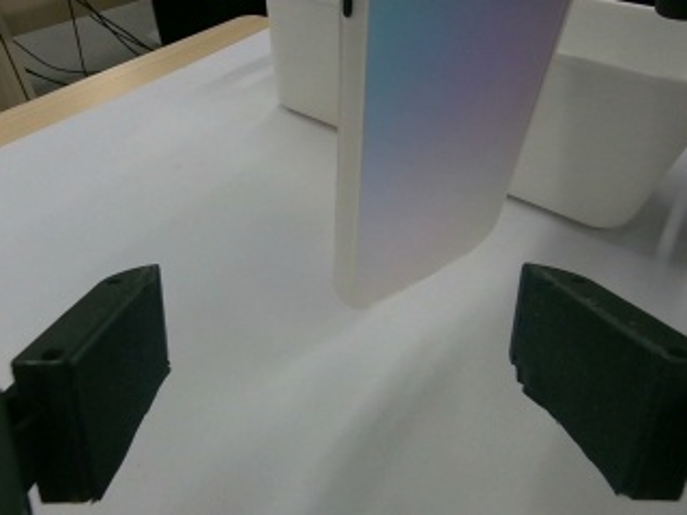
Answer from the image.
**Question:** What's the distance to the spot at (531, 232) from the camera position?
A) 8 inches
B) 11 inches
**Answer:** B

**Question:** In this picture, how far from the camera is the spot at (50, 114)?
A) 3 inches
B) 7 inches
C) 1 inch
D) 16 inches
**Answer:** D

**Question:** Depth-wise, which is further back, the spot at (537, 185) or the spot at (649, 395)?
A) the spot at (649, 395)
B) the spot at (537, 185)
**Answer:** B

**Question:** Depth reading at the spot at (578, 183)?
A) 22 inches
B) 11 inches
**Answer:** B

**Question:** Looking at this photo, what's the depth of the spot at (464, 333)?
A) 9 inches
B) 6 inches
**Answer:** A

